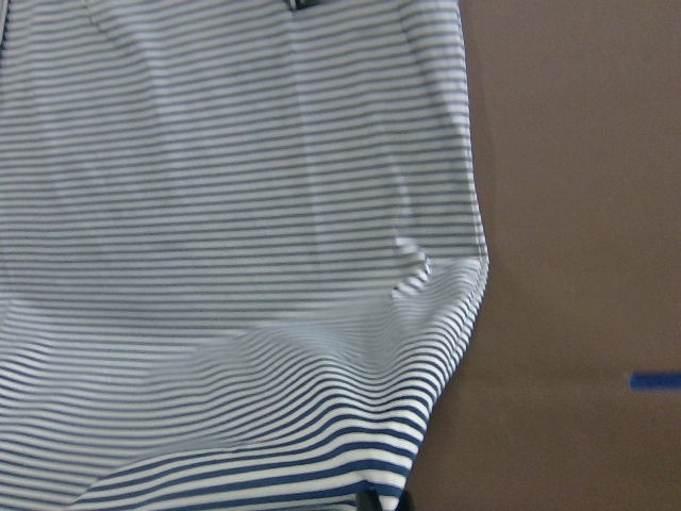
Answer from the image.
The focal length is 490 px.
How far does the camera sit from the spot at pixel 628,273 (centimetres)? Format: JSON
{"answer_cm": 28.1}
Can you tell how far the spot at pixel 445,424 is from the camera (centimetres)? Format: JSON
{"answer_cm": 31.8}
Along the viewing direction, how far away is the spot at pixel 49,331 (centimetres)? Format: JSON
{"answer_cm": 37.2}
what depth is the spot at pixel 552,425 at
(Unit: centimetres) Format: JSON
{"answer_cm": 30.0}
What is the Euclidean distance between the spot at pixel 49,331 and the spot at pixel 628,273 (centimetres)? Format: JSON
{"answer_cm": 39.9}
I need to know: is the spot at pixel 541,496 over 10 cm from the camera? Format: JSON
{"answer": true}
